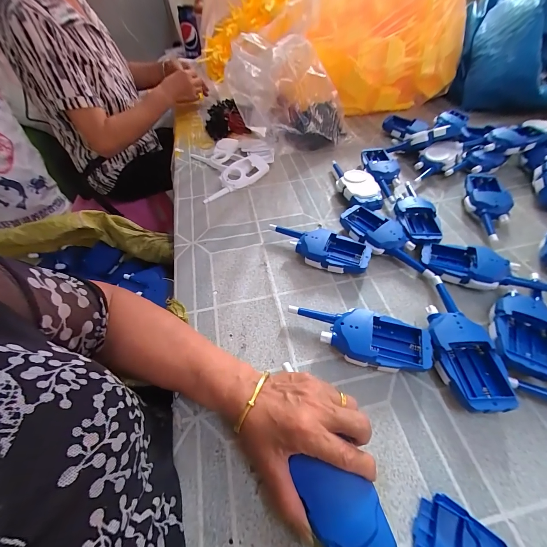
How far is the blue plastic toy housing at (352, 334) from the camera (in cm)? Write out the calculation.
Edges: (288, 311), (432, 355)
Physical size ≈ 18.2 cm
Apparent size = √((432 - 288)² + (355 - 311)²) = 151 px
Focal length ≈ 260 px
Distance from the camera = focal length × physical size / apparent size = 260 × 18.2 / 151 = 31.3 cm
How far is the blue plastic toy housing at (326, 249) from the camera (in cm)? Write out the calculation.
Edges: (269, 228), (368, 263)
Physical size ≈ 16.9 cm
Apparent size = √((368 - 269)² + (263 - 228)²) = 105 px
Distance from the camera = focal length × physical size / apparent size = 260 × 16.9 / 105 = 41.8 cm
